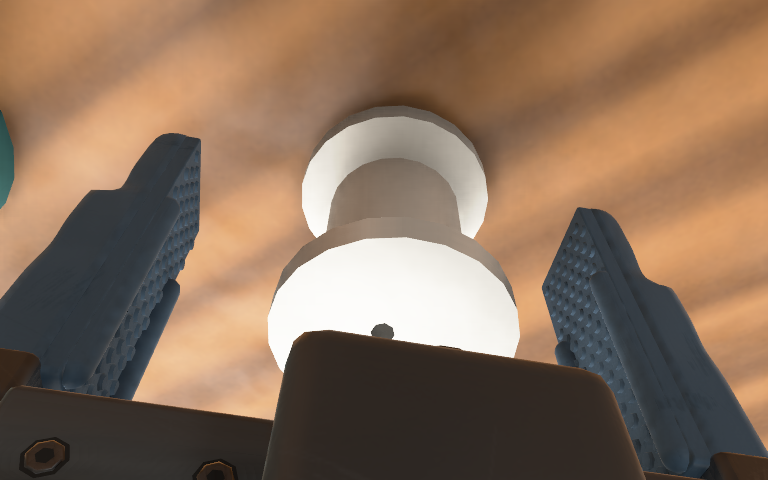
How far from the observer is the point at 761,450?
0.10m

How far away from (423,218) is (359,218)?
0.02 m

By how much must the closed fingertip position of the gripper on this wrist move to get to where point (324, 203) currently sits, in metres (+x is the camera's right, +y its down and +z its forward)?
(-0.019, -0.006, 0.031)

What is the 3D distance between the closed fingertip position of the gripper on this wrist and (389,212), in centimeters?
0.5

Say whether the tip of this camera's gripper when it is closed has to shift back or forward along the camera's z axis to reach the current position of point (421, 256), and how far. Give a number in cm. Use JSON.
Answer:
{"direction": "back", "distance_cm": 2.9}

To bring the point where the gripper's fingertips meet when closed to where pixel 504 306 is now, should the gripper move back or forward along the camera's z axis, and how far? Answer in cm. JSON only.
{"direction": "back", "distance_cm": 2.1}

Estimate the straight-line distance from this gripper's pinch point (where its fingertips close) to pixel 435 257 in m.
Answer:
0.03

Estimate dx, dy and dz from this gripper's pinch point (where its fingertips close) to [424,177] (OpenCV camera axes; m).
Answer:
(0.011, -0.012, 0.014)

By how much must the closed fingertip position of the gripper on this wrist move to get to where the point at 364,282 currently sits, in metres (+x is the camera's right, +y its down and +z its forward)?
(-0.004, 0.015, -0.024)

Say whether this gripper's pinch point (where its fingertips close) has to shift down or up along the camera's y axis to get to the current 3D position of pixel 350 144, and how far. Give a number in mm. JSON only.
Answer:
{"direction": "up", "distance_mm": 23}

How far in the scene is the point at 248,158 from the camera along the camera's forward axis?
19.5 centimetres

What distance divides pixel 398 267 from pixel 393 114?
6.4 centimetres

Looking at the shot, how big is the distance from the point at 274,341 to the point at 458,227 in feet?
0.19

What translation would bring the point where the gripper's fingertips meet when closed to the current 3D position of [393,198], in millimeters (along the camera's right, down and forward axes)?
(2, -5, 1)

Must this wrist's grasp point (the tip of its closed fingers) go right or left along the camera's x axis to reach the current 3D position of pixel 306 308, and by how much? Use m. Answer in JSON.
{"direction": "left", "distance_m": 0.018}

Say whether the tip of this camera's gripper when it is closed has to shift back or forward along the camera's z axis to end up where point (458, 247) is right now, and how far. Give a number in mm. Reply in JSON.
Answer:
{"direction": "back", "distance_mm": 28}

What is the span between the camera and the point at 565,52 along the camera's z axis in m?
0.17

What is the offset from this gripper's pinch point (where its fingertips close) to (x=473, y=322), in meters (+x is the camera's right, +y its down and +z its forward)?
(0.021, 0.025, -0.018)

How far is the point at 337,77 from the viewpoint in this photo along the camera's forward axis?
179mm

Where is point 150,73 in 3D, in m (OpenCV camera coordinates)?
(-0.069, -0.050, 0.180)
